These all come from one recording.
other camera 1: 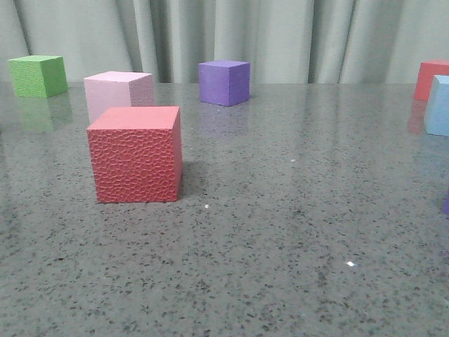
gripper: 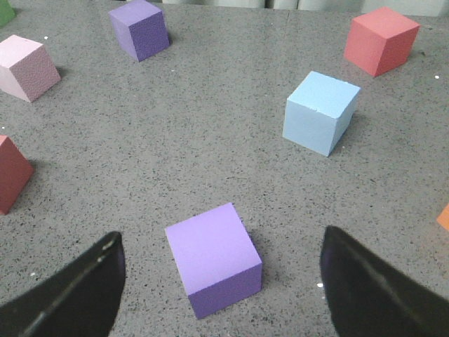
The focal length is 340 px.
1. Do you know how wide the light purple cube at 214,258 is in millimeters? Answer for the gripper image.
around 61 mm
